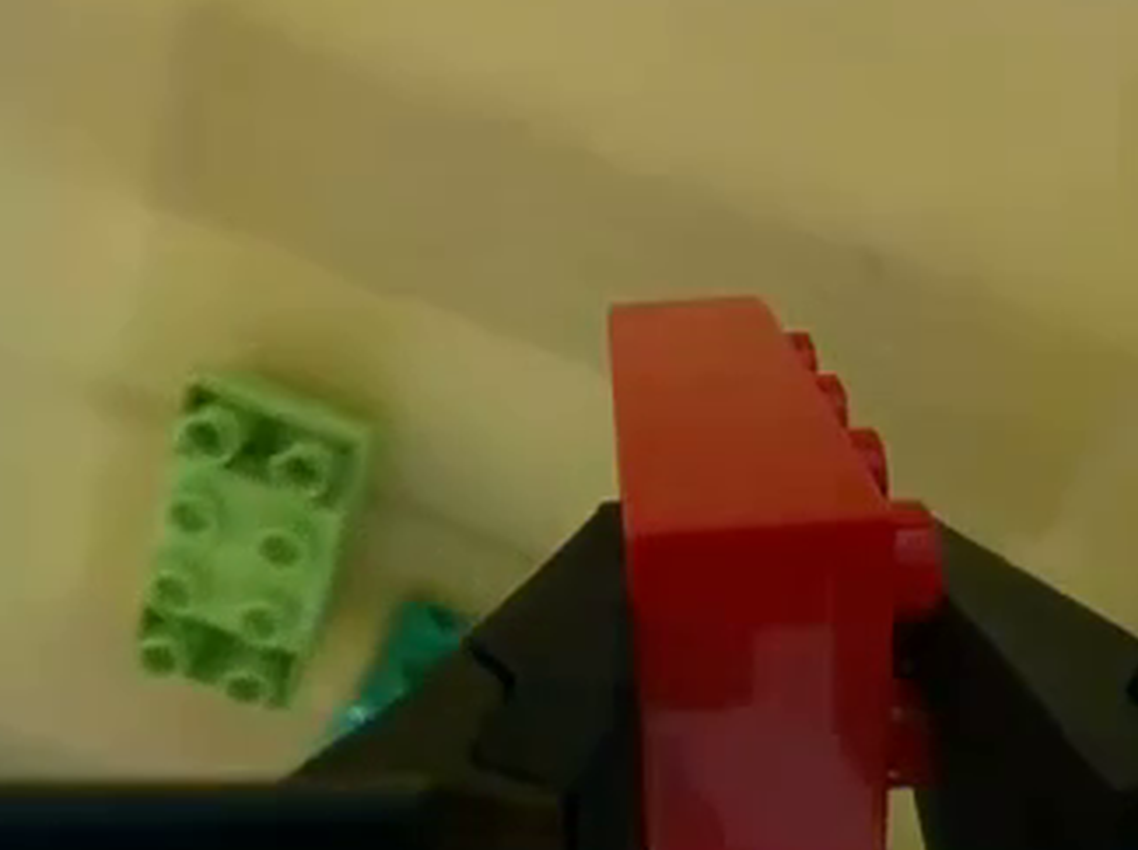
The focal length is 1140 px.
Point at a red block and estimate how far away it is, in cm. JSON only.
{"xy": [761, 568], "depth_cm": 7.9}
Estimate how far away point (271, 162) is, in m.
0.191
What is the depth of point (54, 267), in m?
0.201
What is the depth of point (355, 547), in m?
0.220
